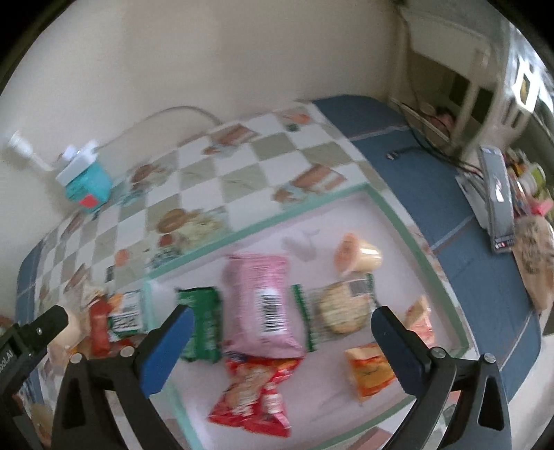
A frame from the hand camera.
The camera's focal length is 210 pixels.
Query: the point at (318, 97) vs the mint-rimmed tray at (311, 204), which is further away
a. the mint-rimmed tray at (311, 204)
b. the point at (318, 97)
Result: b. the point at (318, 97)
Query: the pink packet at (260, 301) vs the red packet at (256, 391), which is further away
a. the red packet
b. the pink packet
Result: b. the pink packet
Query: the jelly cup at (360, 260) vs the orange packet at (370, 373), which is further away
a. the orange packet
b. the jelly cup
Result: b. the jelly cup
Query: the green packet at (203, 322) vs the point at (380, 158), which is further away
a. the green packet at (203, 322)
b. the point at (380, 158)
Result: b. the point at (380, 158)
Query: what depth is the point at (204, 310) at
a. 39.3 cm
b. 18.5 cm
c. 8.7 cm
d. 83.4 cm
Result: b. 18.5 cm
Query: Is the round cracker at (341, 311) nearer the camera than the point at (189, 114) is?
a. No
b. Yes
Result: b. Yes
